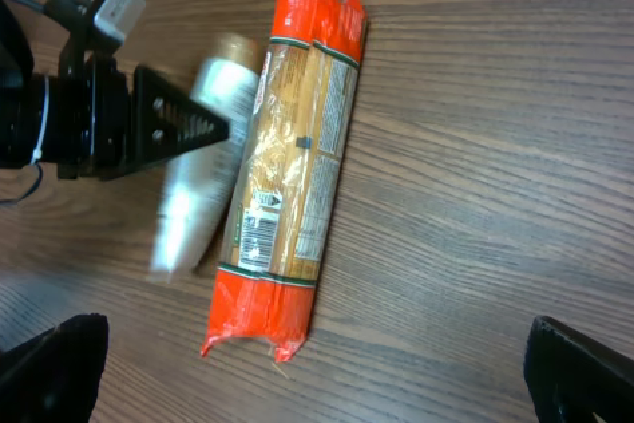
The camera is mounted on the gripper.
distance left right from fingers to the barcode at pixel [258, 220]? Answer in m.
left: 0.042
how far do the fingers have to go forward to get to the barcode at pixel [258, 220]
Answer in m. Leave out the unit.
0.208
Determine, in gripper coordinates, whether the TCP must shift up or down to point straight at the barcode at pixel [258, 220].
down
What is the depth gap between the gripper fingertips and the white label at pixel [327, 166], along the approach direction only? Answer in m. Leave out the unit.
0.247
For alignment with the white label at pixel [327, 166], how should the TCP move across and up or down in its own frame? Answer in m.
right: 0.009; down: 0.062
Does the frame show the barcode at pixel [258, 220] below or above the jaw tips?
above
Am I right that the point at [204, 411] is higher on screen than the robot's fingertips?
no
